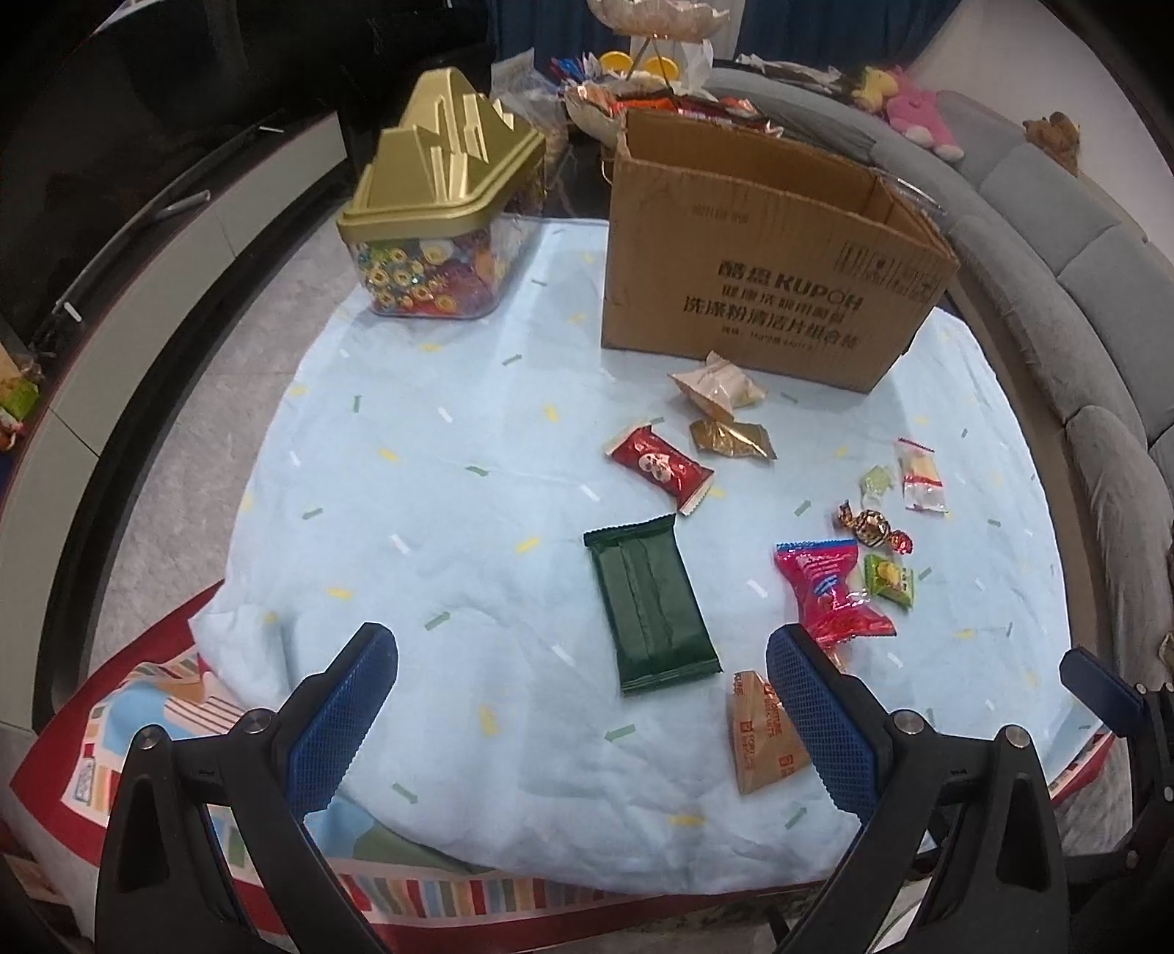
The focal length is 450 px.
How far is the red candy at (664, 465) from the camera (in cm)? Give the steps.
Real size ≈ 6.1 cm
Endpoints: (623, 433), (703, 496)
Size in the image = √((703 - 623)² + (496 - 433)²) = 102 px
Distance from the camera = focal length · real size / size in the image = 450 · 6.1 / 102 = 26.9 cm
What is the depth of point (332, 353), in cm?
31.4
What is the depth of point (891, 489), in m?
0.279
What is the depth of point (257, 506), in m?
0.253
